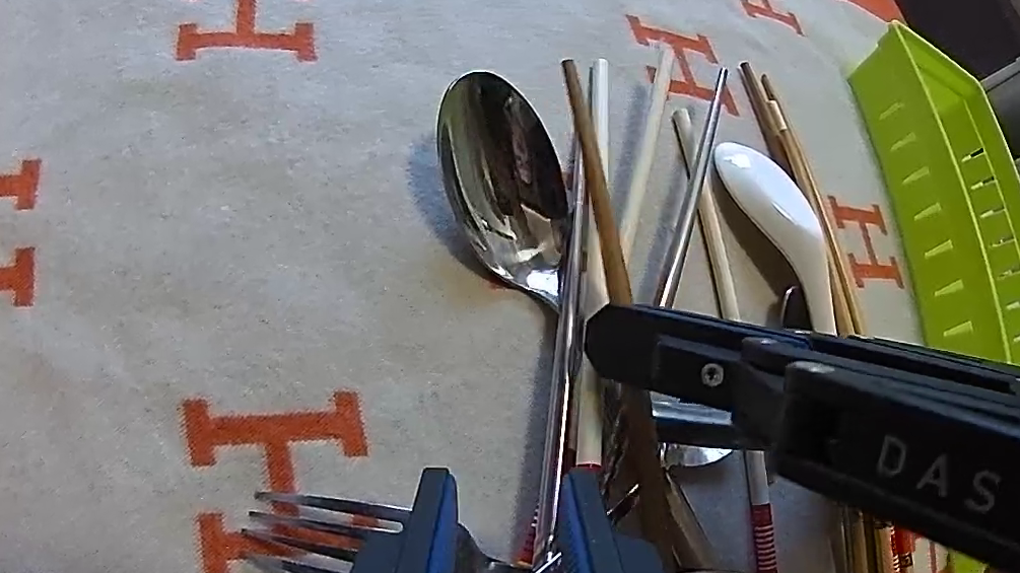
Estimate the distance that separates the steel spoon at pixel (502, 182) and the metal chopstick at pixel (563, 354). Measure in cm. 5.2 cm
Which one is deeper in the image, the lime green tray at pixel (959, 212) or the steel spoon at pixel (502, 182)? the lime green tray
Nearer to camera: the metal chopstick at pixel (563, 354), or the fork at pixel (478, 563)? the fork
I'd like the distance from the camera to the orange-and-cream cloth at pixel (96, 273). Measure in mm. 143 mm
